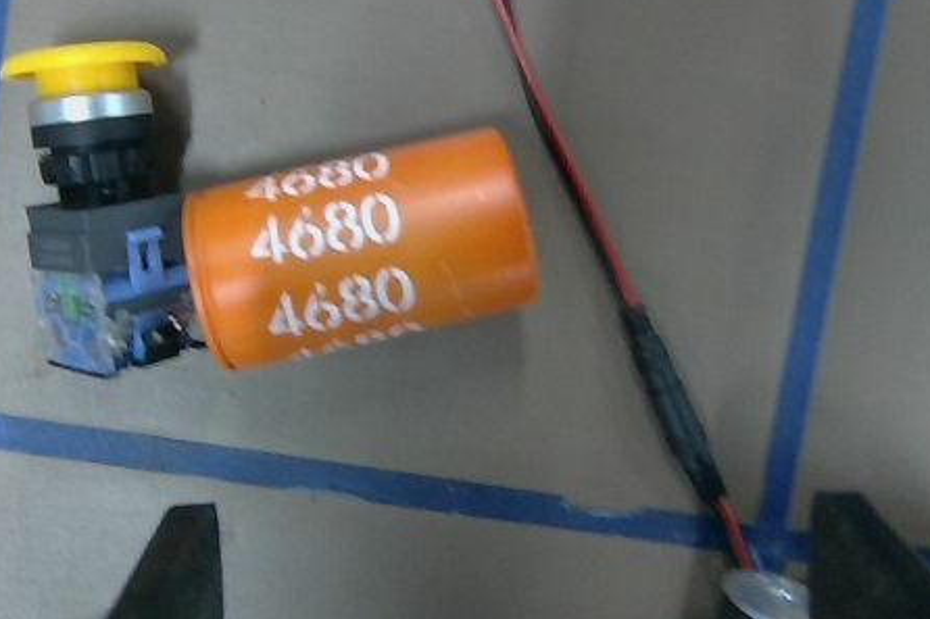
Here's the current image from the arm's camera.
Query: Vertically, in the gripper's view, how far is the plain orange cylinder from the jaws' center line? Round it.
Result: 3 cm up.
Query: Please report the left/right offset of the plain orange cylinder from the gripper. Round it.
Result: 3 cm to the left.
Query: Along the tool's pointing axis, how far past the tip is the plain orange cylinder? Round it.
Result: 7 cm.
